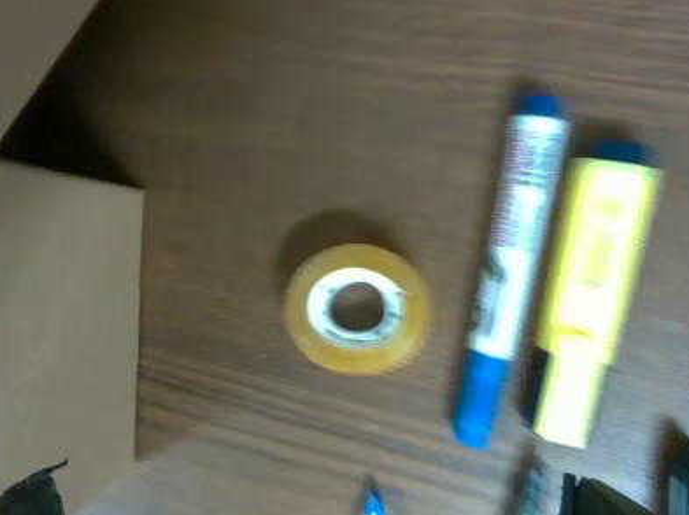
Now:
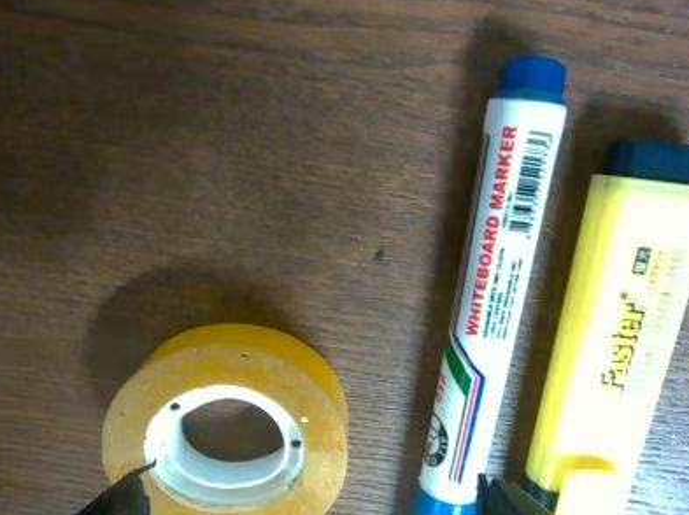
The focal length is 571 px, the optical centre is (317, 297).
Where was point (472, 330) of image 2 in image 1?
[503, 244]
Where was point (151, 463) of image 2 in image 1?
[310, 318]
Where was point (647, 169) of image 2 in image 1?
[606, 156]
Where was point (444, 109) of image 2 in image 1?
[492, 125]
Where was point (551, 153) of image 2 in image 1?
[549, 146]
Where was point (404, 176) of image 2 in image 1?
[469, 163]
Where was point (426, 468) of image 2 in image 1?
[471, 332]
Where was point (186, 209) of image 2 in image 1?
[343, 178]
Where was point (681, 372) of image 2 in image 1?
[640, 289]
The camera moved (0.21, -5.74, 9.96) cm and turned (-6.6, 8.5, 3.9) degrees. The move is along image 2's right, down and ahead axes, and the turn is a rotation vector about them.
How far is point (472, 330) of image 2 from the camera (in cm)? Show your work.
Same point in image 1: (503, 244)
Lens distortion: small
Corrected for the turn = (503, 244) rotated by (6.6, -8.5, -3.9) degrees = (409, 170)
Shift in y = 170 − 330 = -160 px
Pixels from centre = 170 − 297 = -127 px
Depth = (focal length × move down − pixels from centre × move ahead) ÷ shift = (571 × (-5.74) − (-127) × 9.96) ÷ (-160) = (-3277.54 − (-1264.92)) ÷ (-160) = -2012.62 ÷ (-160) = 12.6 cm
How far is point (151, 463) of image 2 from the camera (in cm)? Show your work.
Same point in image 1: (310, 318)
Lens distortion: small
Corrected for the turn = (310, 318) rotated by (6.6, -8.5, -3.9) degrees = (224, 255)
Shift in y = 255 − 463 = -208 px
Pixels from centre = 255 − 297 = -42 px
Depth = (focal length × move down − pixels from centre × move ahead) ÷ shift = (571 × (-5.74) − (-42) × 9.96) ÷ (-208) = (-3277.54 − (-418.32)) ÷ (-208) = -2859.22 ÷ (-208) = 13.7 cm
